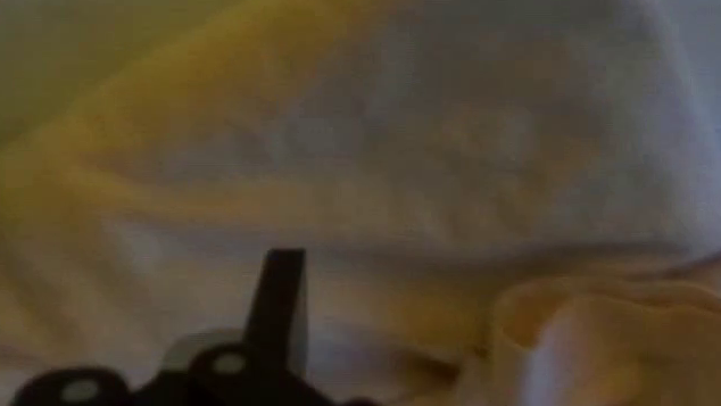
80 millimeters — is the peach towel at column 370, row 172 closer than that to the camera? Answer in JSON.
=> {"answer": false}
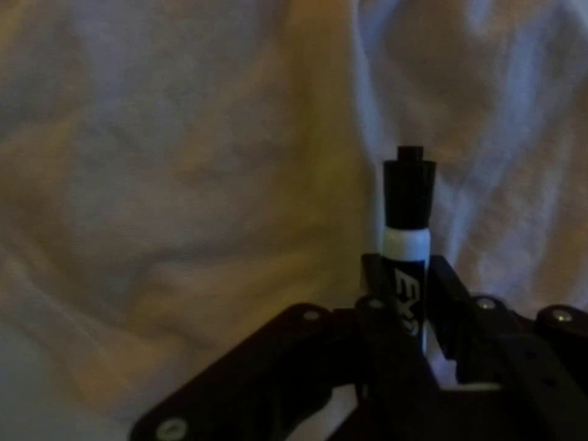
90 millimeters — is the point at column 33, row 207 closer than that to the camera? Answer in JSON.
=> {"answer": false}
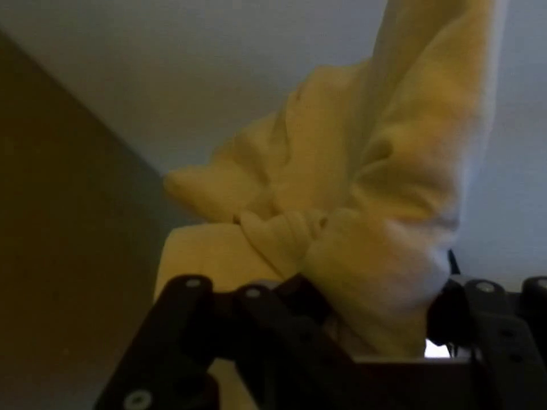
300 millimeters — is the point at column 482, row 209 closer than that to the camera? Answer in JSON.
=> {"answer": false}
